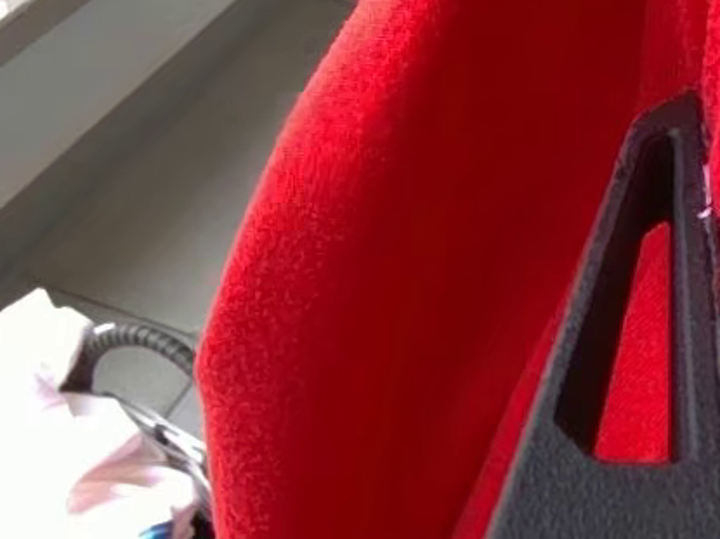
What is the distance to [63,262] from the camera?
127.7 centimetres

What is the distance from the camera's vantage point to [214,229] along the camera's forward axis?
1314mm

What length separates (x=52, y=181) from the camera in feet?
4.205

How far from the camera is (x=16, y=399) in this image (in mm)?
686

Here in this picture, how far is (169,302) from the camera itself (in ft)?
4.070

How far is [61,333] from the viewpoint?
2.315ft

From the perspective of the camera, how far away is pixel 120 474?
0.674 meters

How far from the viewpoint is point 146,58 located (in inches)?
53.05

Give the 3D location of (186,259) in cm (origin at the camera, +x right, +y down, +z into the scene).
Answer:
(-17.5, -1.4, 128.2)

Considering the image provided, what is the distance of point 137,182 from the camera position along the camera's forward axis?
4.471 ft
